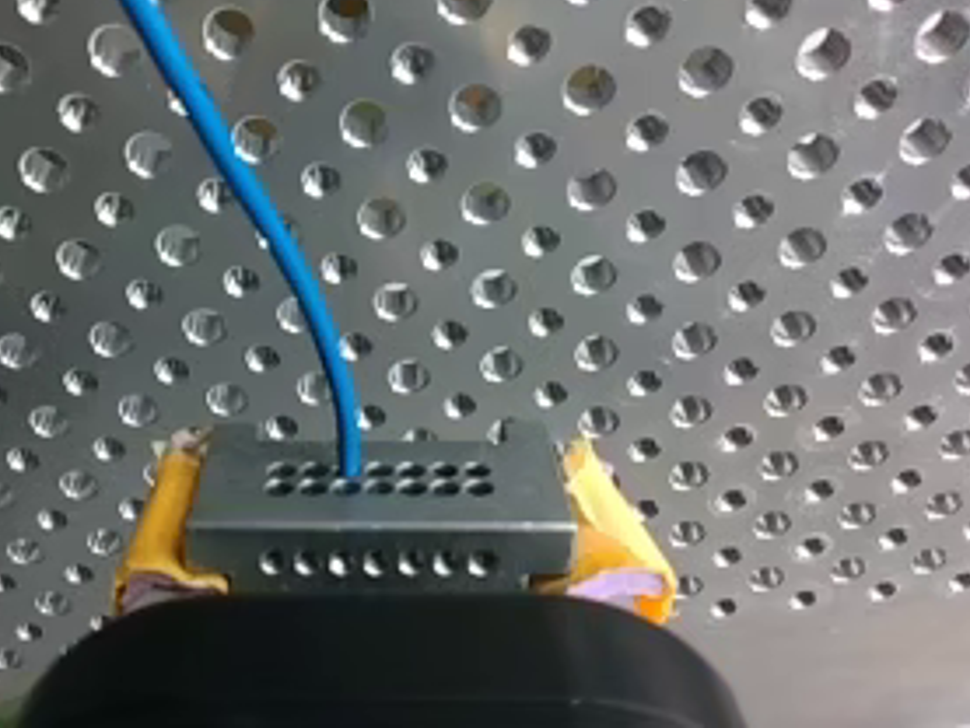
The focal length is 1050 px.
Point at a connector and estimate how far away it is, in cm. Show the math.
Pixel: (383, 537)
Opposite edges: (193, 508), (568, 504)
Size in the image = √((568 − 193)² + (508 − 504)²) = 375 px
True size ≈ 4.0 cm
Depth = focal length × true size ÷ size in the image = 1050 × 4.0 ÷ 375 = 11.2 cm
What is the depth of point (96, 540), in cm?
26.3
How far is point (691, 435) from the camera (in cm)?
23.9
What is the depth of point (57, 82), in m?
0.186
